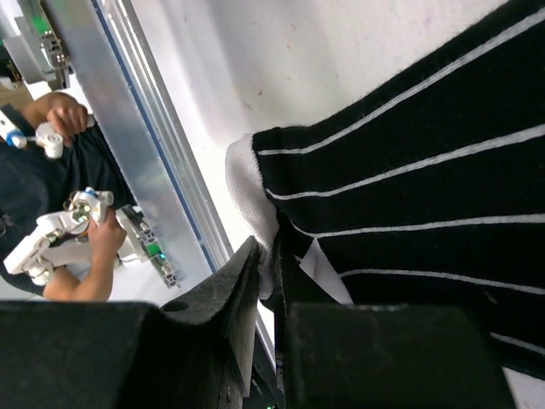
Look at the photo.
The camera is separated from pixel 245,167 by 0.133 meters.
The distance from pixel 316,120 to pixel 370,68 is 0.031 meters.
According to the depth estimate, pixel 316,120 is 0.113 meters from the camera.
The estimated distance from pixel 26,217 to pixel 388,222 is 1.211 meters.
